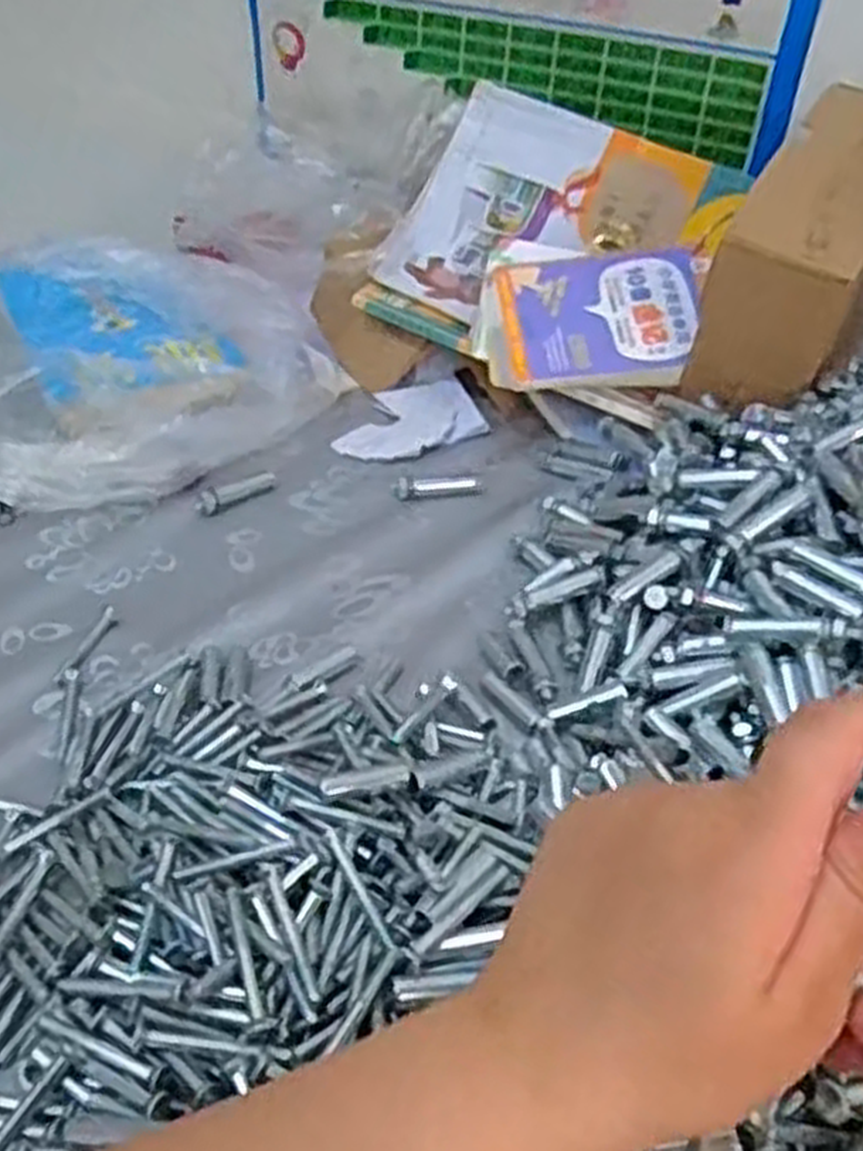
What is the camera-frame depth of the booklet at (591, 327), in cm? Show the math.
Edges: (485, 334), (699, 317)
Actual span parallel to the image plane ≈ 13.6 cm
Apparent span = sqrt((699 - 485)^2 + (334 - 317)^2) = 215 px
Focal length ≈ 1060 px
Distance = focal length * actual span / apparent span = 1060 * 13.6 / 215 = 67.1 cm
